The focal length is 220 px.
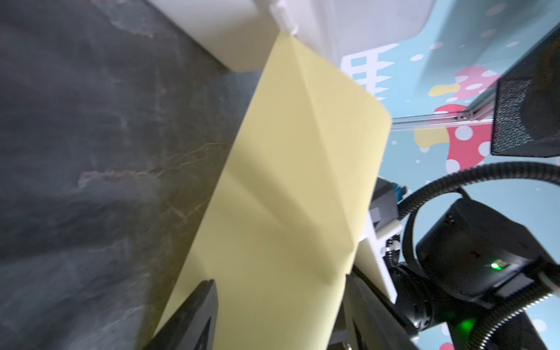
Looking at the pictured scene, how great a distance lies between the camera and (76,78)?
7.4 cm

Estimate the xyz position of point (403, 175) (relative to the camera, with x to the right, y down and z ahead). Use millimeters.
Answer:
(444, 1, 785)

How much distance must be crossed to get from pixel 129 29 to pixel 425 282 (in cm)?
27.6

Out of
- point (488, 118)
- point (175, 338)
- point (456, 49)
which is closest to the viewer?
point (175, 338)

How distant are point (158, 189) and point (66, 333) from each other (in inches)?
2.17

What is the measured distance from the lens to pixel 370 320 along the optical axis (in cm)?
7.0

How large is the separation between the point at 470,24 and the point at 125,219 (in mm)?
506

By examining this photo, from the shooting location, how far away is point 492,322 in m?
0.172

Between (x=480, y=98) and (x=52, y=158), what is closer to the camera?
(x=52, y=158)

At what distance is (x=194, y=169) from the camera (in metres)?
0.126

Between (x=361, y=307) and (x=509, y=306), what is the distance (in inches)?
6.94

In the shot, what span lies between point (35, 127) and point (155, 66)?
0.176ft

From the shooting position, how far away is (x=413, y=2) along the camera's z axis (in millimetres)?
97

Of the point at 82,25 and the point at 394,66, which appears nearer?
the point at 82,25

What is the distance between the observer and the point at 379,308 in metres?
0.075

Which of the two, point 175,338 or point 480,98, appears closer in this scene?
point 175,338

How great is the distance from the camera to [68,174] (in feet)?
0.236

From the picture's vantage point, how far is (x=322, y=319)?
0.091 meters

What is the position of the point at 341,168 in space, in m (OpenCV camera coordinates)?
(0.027, -0.003, 0.096)

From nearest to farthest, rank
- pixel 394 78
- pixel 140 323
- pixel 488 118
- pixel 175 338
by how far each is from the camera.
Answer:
pixel 175 338, pixel 140 323, pixel 394 78, pixel 488 118

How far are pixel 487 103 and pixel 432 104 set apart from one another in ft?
0.416

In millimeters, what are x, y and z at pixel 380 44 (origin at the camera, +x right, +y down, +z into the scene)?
(57, -70, 123)

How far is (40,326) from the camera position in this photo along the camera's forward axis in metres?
0.066
